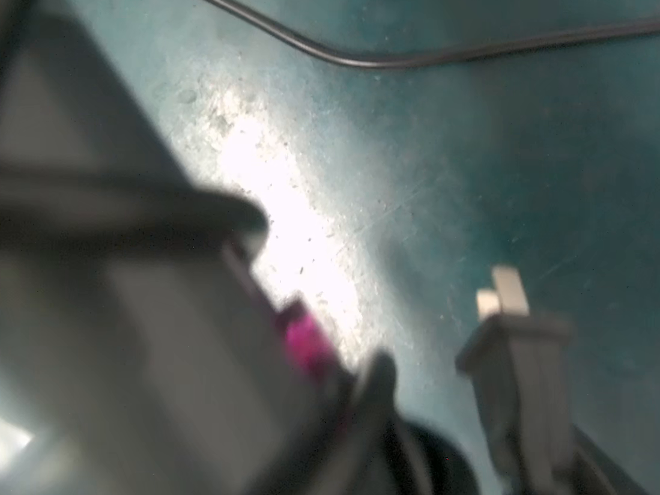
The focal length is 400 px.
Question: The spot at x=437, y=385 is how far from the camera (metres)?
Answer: 0.167 m

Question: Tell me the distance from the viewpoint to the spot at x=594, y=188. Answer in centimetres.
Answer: 13.8 cm

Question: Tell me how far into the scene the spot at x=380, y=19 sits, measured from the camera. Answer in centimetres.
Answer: 15.0 cm

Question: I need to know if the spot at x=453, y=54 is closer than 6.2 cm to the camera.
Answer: No

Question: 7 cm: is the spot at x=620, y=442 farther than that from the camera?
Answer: Yes

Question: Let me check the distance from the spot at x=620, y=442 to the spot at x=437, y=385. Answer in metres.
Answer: 0.064 m

